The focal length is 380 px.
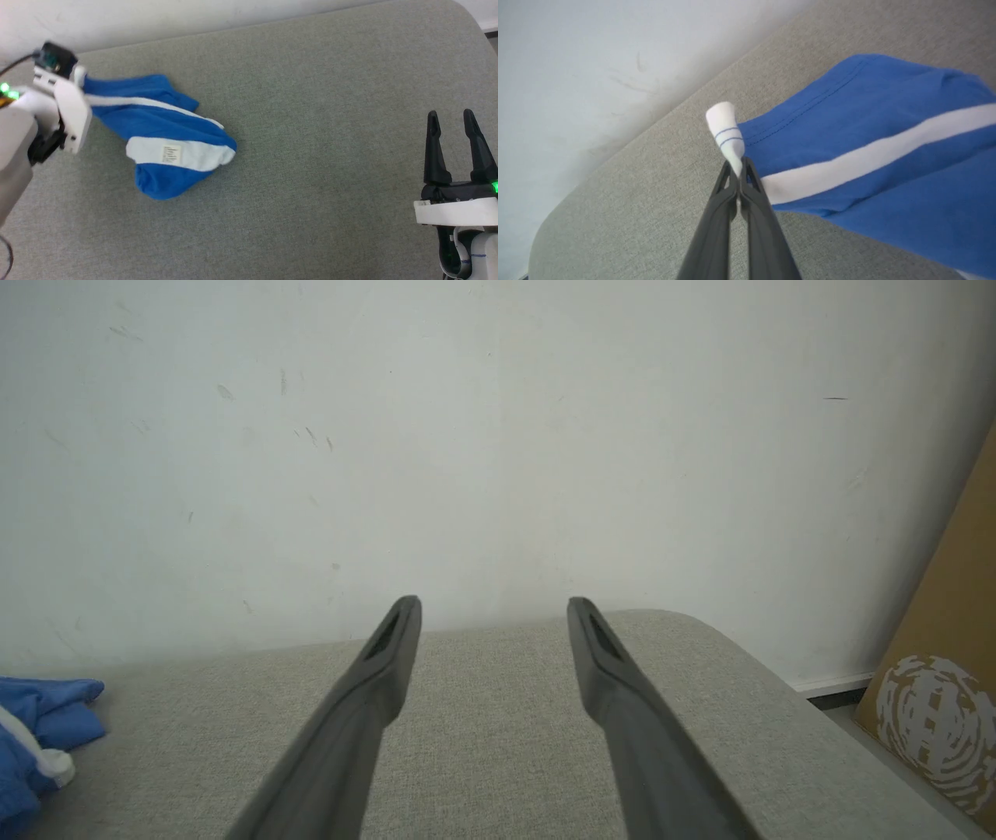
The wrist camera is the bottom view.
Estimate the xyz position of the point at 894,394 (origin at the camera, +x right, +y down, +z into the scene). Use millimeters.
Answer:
(548, -228, 498)

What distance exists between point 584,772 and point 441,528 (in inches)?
12.83

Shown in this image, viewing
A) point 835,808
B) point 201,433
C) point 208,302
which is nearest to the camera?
point 835,808

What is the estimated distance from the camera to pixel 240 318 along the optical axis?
0.367 metres

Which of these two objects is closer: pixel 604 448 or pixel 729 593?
pixel 604 448

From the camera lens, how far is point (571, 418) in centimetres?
45.6

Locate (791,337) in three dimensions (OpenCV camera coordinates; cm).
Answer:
(35.8, -27.1, 44.9)

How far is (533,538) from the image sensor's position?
0.513m

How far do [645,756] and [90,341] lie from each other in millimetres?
571

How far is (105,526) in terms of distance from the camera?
42.9cm

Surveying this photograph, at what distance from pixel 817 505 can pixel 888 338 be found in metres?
0.227

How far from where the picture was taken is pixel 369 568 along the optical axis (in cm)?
49.9

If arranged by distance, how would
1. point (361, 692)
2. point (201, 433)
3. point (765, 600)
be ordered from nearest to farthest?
point (361, 692)
point (201, 433)
point (765, 600)

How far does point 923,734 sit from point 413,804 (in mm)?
831

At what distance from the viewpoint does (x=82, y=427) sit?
1.252ft

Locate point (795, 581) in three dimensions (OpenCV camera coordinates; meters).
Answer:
(0.480, 0.036, 0.606)

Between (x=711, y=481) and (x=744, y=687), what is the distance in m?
0.295

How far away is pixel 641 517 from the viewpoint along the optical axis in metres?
0.522

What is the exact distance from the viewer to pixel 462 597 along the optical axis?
0.535 meters

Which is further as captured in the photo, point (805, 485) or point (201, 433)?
point (805, 485)

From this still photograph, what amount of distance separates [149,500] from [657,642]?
58.0cm

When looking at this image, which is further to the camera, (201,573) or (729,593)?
(729,593)

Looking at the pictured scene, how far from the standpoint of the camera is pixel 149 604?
47.9 cm
